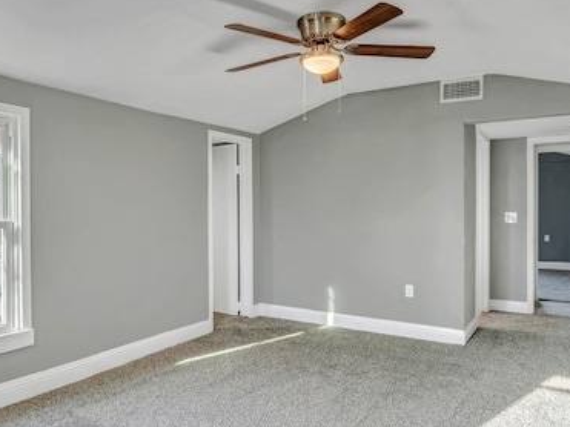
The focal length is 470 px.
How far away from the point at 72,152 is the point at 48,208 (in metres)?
0.46

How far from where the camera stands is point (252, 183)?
5.37 meters

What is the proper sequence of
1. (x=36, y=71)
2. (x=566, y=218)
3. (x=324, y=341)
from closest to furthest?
(x=36, y=71), (x=324, y=341), (x=566, y=218)

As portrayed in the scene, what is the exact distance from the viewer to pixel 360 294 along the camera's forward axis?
16.0 feet

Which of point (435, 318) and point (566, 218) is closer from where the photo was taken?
point (435, 318)

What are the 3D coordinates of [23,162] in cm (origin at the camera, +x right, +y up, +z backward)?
(-179, 35, -316)

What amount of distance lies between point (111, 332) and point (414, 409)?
2388 mm

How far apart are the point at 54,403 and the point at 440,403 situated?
8.35 ft

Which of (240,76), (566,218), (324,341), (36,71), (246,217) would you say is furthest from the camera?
(566,218)

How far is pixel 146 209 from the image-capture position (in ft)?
13.5

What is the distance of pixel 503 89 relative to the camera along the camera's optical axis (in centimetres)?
413

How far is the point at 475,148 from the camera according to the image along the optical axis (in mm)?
4752

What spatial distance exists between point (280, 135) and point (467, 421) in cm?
348

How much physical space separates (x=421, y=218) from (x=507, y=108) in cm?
122

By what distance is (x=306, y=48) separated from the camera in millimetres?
2948

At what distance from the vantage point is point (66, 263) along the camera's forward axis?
345cm

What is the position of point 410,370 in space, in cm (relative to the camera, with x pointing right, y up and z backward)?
(98, -123, -367)

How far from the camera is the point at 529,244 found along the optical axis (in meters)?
5.53

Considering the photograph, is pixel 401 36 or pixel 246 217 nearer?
pixel 401 36

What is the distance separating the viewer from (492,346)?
4307mm

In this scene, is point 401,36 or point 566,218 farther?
point 566,218

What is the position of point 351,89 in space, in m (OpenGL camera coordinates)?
(0.63, 1.19, -4.55)

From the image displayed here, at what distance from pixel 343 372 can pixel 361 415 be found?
75cm
